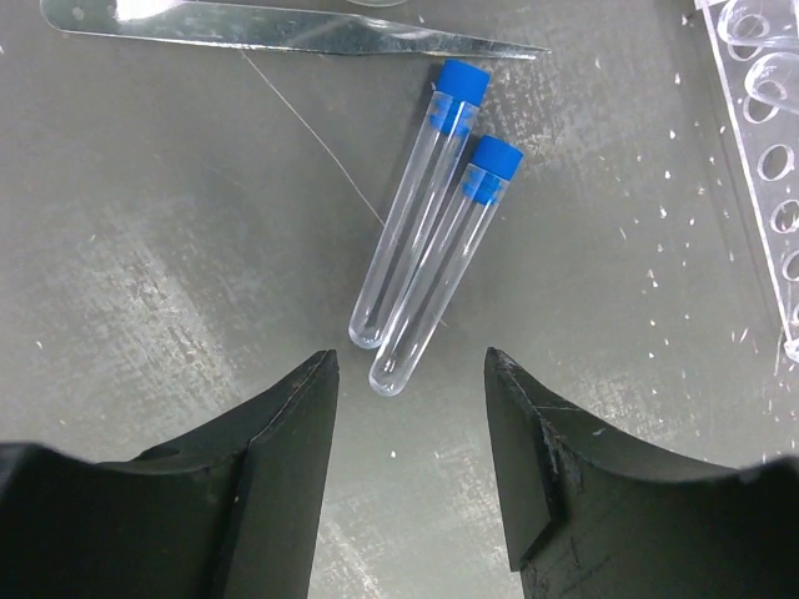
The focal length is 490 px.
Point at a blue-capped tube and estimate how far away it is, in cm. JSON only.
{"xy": [462, 84], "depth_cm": 12.5}
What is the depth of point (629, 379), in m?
0.18
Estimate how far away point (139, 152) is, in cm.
13.1
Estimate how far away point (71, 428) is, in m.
0.16
